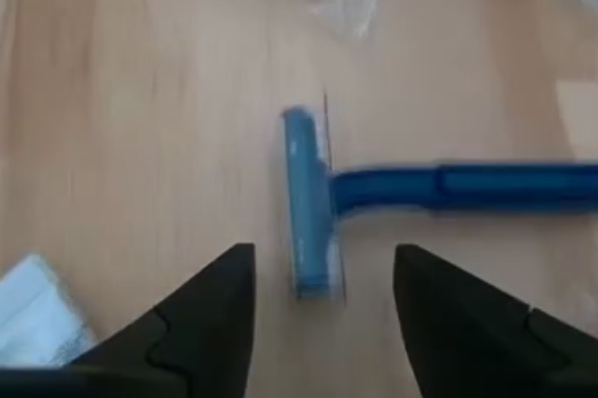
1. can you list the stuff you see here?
a blue razor, a light blue cloth-like item, some clear plastic at the top, black gripper fingers and a wooden surface.
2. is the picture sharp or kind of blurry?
kind of blurry
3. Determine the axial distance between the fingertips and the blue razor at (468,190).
1.3 cm
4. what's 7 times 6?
42
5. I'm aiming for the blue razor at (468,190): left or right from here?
Right
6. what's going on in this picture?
a black two-fingered gripper is over a light wooden surface with a blue razor lying on it.
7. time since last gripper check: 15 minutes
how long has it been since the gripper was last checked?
15 minutes
